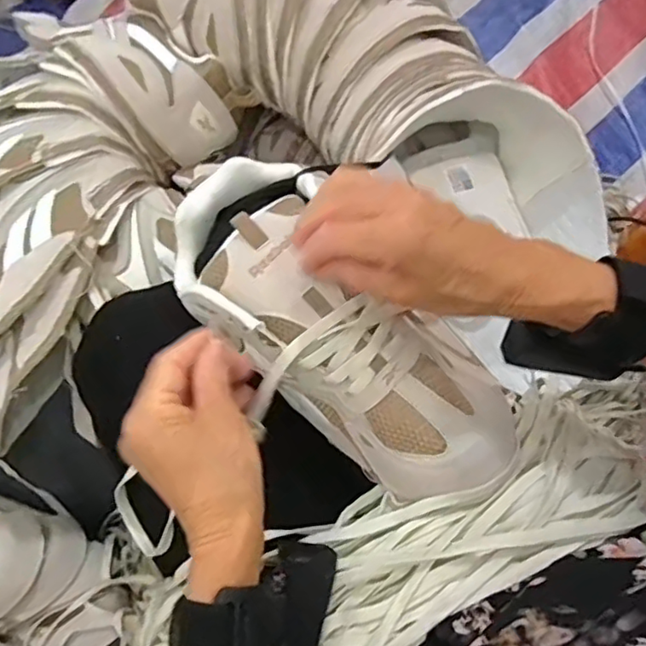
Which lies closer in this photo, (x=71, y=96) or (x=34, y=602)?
(x=71, y=96)

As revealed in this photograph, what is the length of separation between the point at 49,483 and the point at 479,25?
79.6 centimetres

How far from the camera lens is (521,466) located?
36.5 cm

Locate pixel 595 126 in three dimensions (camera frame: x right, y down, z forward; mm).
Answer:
(358, -257, 776)

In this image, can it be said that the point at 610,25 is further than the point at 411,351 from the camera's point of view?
Yes

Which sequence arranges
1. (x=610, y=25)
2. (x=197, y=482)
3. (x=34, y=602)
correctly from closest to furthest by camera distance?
(x=197, y=482) < (x=34, y=602) < (x=610, y=25)

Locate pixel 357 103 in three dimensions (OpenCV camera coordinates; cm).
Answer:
(3.0, -18.4, 50.7)

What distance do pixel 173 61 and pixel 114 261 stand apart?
16.9 cm

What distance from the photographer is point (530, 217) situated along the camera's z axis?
53.1cm

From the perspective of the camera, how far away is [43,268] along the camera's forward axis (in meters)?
0.469

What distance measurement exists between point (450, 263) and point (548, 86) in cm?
60.8

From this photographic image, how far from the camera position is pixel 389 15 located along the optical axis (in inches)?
20.25

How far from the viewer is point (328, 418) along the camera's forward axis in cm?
39.6

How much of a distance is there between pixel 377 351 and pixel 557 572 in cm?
16.1

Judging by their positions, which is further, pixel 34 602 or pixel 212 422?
pixel 34 602

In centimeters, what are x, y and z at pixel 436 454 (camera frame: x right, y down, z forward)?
(6.9, 8.0, 35.8)

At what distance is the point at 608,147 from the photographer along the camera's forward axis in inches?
30.43

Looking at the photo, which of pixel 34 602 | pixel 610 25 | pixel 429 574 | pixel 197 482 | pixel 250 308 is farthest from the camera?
pixel 610 25

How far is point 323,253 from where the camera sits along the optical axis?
0.322 m

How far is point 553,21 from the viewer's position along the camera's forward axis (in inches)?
31.62

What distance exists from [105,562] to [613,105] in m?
0.814

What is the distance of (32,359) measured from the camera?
47.0 cm

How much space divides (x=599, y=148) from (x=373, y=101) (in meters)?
0.423
